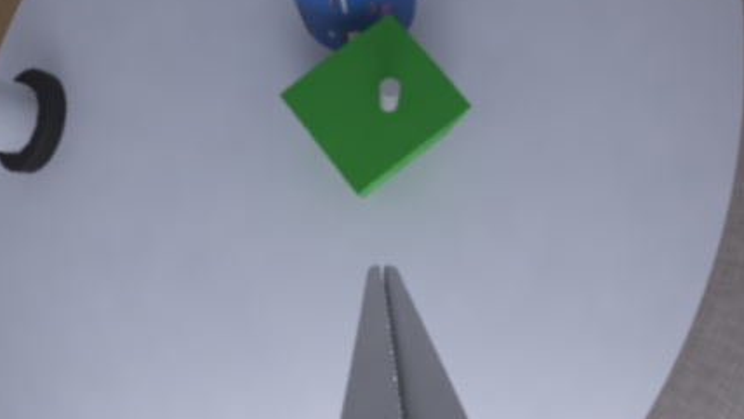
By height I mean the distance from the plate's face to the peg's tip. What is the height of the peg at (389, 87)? 2.2 centimetres
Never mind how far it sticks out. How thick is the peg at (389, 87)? 0.7 centimetres
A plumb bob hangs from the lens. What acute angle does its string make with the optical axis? 1 degree
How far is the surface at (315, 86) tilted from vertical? 90 degrees
